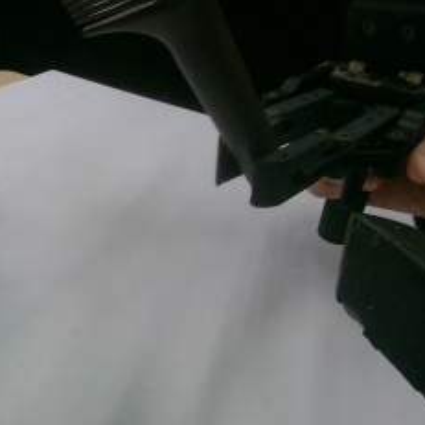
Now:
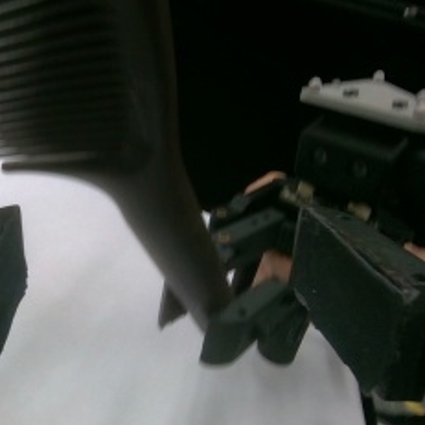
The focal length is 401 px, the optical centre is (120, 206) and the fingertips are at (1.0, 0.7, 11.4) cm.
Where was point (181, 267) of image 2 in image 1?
[226, 110]
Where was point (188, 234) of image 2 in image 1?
[225, 71]
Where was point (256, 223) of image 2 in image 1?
[306, 99]
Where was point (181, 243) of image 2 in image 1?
[220, 79]
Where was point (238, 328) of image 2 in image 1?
[281, 169]
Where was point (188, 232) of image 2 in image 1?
[225, 69]
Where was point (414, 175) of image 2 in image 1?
out of view
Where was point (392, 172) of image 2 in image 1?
out of view
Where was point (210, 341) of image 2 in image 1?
[257, 185]
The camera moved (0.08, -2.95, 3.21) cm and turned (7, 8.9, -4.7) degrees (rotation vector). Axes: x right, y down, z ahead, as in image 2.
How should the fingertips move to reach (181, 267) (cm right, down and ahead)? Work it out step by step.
Same point in image 1: (226, 110)
Lens distortion: small
Without the rotation = (226, 110) rotated by (-7, -8.9, 4.7) degrees = (165, 169)
Shift in y = 169 - 267 = -98 px
Pixels from centre = 169 - 206 = -37 px
Depth = (focal length * move down - pixels from centre * move ahead) / shift = (401 * (-2.95) - (-37) * 3.21) / (-98) = (-1182.95 - (-118.77)) / (-98) = -1064.18 / (-98) = 10.9 cm
Right of the camera = (x - centre x) * depth / focal length = (181 - 120) * 10.9 / 401 = 1.7 cm
Down from the camera = (y - centre y) * depth / focal length = (267 - 206) * 10.9 / 401 = 1.7 cm
Offset = (right, down, depth) - fingertips = (1.7, 1.7, 10.9) - (1.0, 0.7, 11.4) = (0.7, 1.0, -0.5) cm
Between the fingers? yes
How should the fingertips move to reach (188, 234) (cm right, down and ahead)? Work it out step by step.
Same point in image 1: (225, 71)
Lens distortion: small
Without the rotation = (225, 71) rotated by (-7, -8.9, 4.7) degrees = (166, 133)
Shift in y = 133 - 234 = -101 px
Pixels from centre = 133 - 206 = -73 px
Depth = (focal length * move down - pixels from centre * move ahead) / shift = (401 * (-2.95) - (-73) * 3.21) / (-101) = (-1182.95 - (-234.33)) / (-101) = -948.62 / (-101) = 9.4 cm
Right of the camera = (x - centre x) * depth / focal length = (188 - 120) * 9.4 / 401 = 1.6 cm
Down from the camera = (y - centre y) * depth / focal length = (234 - 206) * 9.4 / 401 = 0.7 cm
Offset = (right, down, depth) - fingertips = (1.6, 0.7, 9.4) - (1.0, 0.7, 11.4) = (0.6, 0.0, -2.0) cm
Between the fingers? yes
